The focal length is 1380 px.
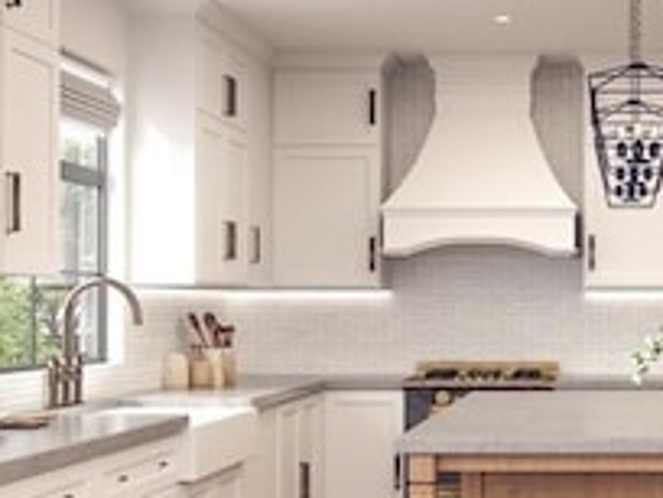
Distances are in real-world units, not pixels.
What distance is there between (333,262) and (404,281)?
0.47 meters

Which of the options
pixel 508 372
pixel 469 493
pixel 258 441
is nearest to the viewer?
pixel 469 493

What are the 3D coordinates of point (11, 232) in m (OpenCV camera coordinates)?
(-0.92, -0.05, 4.36)

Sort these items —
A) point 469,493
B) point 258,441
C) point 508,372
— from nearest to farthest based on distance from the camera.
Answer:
point 469,493
point 258,441
point 508,372

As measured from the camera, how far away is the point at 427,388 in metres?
6.98

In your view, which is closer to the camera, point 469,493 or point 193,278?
point 469,493

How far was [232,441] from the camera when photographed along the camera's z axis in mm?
5532

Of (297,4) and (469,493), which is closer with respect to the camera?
(469,493)

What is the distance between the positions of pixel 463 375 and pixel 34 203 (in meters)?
3.14

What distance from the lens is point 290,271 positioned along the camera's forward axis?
24.3 feet

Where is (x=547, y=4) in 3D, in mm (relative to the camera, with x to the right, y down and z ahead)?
(951, -1083, 6072)

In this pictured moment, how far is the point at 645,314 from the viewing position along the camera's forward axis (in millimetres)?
7313

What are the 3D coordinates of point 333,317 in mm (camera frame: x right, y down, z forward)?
(19, 372, 7653)

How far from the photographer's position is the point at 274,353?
7.70m

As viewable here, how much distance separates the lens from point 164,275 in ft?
20.8

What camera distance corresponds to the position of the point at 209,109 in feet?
21.3

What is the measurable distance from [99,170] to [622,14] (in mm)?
2405

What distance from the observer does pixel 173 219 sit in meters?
6.31

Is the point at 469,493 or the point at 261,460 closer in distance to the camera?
the point at 469,493

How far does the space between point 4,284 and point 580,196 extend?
3.12 meters

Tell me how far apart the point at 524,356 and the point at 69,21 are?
3024 mm

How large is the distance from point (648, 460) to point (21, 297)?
2.63 meters

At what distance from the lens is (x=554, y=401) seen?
5.22 metres
